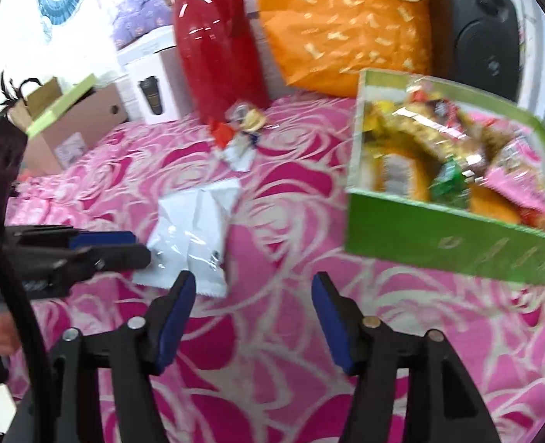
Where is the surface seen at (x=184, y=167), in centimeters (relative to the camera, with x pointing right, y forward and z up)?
(-10.9, 27.6, 6.7)

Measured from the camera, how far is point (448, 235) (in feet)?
0.38

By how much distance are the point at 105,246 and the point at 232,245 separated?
99 millimetres

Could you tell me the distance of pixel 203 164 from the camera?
0.892ft

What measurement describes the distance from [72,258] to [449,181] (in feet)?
0.78

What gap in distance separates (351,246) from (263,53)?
0.39 metres

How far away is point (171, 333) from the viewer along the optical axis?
7.5 centimetres

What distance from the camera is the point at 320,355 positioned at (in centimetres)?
12.7

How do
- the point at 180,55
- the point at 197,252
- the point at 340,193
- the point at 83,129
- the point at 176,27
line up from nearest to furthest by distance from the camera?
the point at 197,252 → the point at 340,193 → the point at 176,27 → the point at 180,55 → the point at 83,129

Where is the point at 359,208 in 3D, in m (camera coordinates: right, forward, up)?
(0.050, 0.131, 0.007)

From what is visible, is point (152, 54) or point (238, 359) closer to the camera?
point (238, 359)

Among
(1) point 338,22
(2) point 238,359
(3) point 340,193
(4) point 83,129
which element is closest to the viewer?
(2) point 238,359

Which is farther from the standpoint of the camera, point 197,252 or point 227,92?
point 227,92

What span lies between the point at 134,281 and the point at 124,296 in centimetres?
1.7

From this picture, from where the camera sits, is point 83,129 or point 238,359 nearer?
point 238,359

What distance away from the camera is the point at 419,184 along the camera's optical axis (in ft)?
0.47

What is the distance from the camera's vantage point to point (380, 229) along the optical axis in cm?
13.8

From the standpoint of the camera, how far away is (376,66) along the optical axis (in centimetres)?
26.8

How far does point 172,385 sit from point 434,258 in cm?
19.6

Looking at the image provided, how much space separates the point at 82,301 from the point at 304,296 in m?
0.20

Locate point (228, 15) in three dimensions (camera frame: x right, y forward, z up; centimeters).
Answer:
(-5.6, 24.2, 29.5)

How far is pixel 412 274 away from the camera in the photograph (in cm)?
15.0

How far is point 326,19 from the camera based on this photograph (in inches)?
9.07
